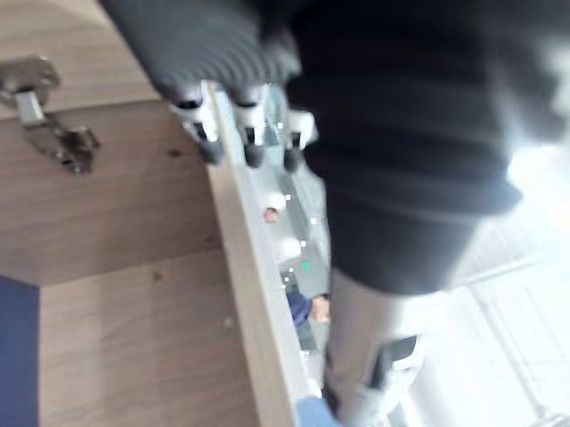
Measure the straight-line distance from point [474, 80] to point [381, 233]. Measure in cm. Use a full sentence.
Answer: The actual distance between point [474, 80] and point [381, 233] is close to 3.2 cm.
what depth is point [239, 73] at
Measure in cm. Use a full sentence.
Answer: Point [239, 73] appears at a camera distance of 6.8 cm.
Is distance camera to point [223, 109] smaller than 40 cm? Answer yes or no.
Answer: Yes
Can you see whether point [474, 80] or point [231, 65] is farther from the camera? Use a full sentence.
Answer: Between point [474, 80] and point [231, 65], the object deeper in the scene is point [231, 65].
